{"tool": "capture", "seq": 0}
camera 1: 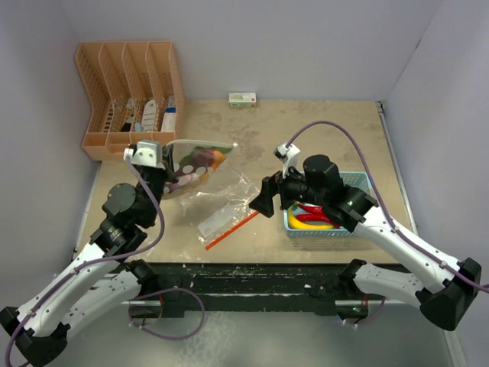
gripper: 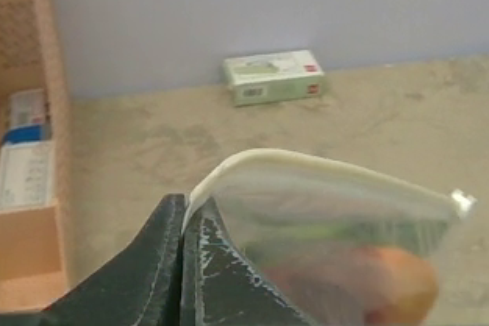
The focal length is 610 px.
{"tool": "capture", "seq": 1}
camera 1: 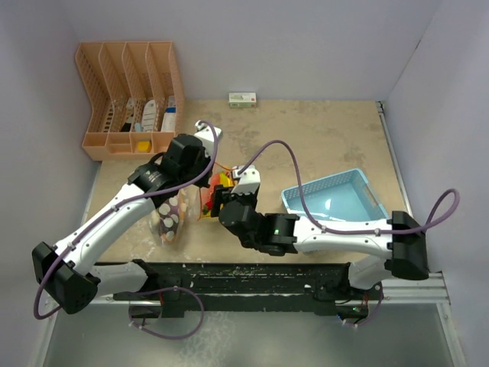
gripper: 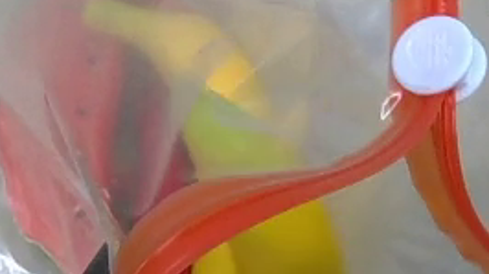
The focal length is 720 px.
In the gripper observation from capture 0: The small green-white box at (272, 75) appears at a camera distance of 72.6 centimeters.
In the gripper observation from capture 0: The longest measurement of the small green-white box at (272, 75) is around 11.8 centimeters.
